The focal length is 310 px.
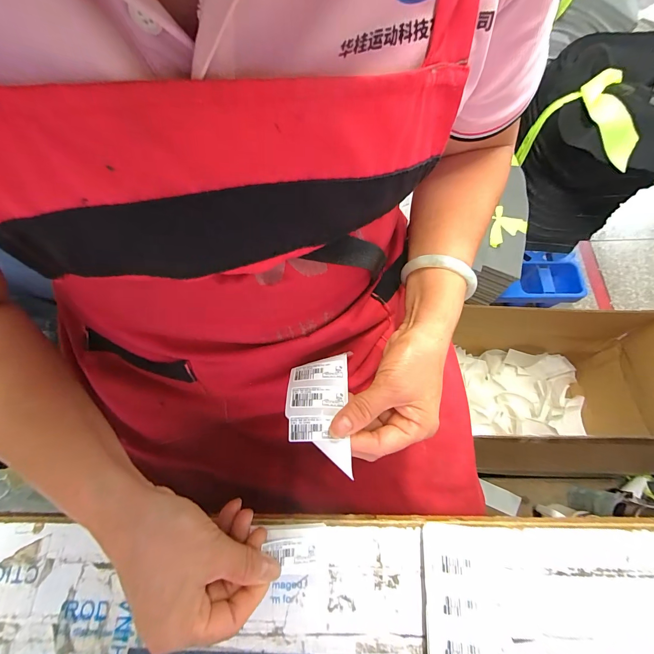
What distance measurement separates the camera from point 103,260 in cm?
16.9

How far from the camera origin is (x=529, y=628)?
0.809 ft

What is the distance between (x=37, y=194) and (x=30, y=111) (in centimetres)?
3.2

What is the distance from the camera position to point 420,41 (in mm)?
160

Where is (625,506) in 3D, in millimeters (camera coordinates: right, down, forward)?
(610, 366, 638)

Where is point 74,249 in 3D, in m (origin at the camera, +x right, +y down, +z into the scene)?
(-0.131, -0.040, 0.162)

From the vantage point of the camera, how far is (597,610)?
0.249 meters

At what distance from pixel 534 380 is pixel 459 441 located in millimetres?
772

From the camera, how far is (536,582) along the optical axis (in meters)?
0.258

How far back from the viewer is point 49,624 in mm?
259

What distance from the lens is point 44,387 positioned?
9.47 inches

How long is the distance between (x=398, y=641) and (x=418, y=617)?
2.3 centimetres

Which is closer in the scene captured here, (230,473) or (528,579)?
(528,579)

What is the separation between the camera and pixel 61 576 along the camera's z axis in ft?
0.888

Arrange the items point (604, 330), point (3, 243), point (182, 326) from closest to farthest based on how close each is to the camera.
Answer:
1. point (3, 243)
2. point (182, 326)
3. point (604, 330)

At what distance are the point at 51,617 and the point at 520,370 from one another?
1120 mm

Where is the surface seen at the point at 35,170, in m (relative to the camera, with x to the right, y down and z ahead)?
(-0.122, -0.066, 0.131)

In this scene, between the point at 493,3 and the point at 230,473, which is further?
the point at 230,473

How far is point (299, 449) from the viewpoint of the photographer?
1.368ft

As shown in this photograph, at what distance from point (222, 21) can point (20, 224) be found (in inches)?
4.96

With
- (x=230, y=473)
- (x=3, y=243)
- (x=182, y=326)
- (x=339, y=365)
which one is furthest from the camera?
(x=230, y=473)

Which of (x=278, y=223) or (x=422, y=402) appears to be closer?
(x=278, y=223)
